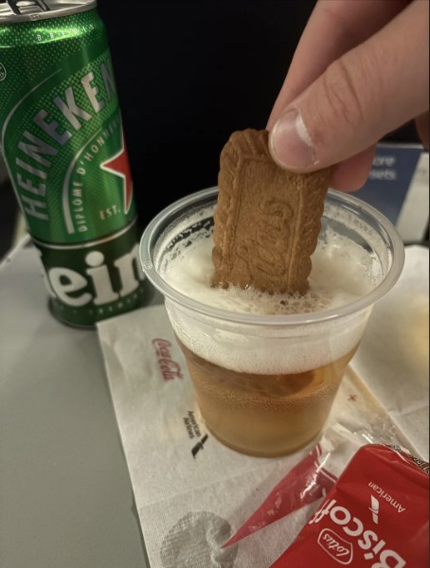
the biscoff biscuit at (265, 218) measured width:
0.033 m
the cup rim at (272, 318) overall length:
0.077 m
the clear plastic cup at (273, 350) real width:
0.077 m
